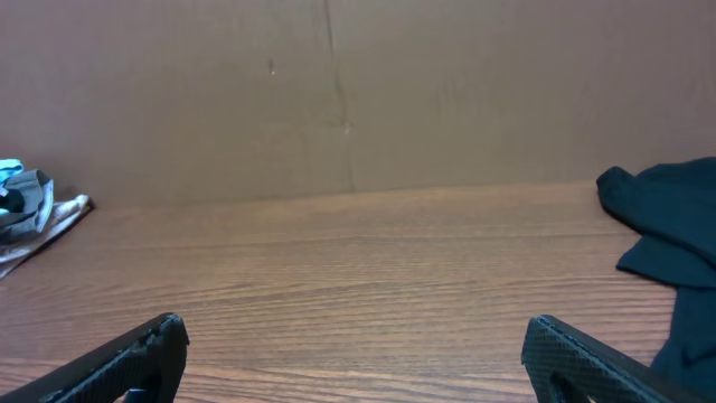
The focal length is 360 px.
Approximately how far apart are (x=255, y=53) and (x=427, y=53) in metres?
0.262

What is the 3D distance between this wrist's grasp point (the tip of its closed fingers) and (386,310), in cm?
28.6

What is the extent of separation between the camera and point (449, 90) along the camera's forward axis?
548mm

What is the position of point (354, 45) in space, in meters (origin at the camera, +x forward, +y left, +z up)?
(0.537, 0.001, 0.229)

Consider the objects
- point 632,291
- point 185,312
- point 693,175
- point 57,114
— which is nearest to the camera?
point 632,291

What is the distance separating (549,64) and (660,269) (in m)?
0.306

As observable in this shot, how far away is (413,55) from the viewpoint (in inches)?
20.97

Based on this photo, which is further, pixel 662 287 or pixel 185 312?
pixel 185 312

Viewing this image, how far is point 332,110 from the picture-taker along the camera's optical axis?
1.921 feet

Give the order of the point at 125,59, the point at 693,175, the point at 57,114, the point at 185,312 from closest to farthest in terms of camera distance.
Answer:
1. the point at 185,312
2. the point at 693,175
3. the point at 125,59
4. the point at 57,114

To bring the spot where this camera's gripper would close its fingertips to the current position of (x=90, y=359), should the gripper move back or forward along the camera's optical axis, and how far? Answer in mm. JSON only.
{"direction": "back", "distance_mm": 28}

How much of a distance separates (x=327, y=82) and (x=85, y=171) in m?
0.525

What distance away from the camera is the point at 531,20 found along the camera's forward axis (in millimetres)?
492

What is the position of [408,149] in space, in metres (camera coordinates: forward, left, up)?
(0.599, -0.089, 0.083)

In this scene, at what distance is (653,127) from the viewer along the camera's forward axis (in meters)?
0.529

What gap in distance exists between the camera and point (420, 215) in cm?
54.2

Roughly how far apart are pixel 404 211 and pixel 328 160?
163 mm

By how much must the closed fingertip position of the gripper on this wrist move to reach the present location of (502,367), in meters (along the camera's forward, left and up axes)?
(0.196, -0.120, -0.100)

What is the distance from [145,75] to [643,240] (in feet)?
2.430

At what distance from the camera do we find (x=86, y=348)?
37.5 centimetres

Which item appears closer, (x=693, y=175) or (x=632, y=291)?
(x=632, y=291)

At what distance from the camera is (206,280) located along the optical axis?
460 mm

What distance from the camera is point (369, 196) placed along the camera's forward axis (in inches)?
24.62

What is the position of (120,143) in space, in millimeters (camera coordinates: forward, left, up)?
(667, 434, 104)

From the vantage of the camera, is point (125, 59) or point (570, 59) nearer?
point (570, 59)

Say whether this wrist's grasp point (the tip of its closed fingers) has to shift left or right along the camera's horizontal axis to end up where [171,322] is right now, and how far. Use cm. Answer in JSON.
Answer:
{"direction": "left", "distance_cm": 4.5}

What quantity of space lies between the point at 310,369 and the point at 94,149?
2.074ft
